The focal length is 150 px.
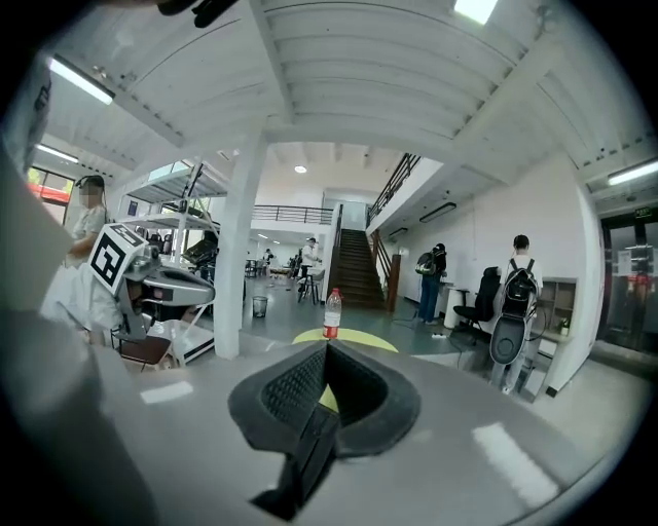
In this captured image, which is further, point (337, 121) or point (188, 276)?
point (337, 121)

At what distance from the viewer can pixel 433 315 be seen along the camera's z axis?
2.664 metres

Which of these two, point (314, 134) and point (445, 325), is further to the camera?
point (445, 325)

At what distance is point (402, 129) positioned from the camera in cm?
138.1

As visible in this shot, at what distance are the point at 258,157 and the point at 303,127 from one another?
25.16 inches

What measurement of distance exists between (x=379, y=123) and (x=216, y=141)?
7.215 ft

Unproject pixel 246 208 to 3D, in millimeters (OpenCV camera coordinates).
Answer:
(-912, -598, 1555)

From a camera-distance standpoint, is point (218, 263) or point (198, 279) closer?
point (198, 279)

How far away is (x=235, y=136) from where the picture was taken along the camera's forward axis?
5.087ft

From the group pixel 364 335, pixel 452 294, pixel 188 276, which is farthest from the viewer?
pixel 452 294

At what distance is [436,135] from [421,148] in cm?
31.3

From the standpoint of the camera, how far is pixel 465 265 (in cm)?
265.4

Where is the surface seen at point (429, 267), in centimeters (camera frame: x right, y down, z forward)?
(189.6, 11.0, 262.2)

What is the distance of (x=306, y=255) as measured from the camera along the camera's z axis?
4424 millimetres

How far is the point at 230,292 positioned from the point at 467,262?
13.356 ft

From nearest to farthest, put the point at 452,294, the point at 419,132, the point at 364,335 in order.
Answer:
the point at 364,335 → the point at 419,132 → the point at 452,294

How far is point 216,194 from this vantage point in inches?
64.06

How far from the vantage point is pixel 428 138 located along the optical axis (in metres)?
1.369

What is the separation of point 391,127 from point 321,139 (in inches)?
33.20

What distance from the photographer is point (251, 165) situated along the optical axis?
147.9 cm

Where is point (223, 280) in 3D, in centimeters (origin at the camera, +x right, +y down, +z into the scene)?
(-107.6, 19.8, 141.2)

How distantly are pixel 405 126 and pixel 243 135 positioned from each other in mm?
2039

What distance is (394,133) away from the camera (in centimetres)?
138.7
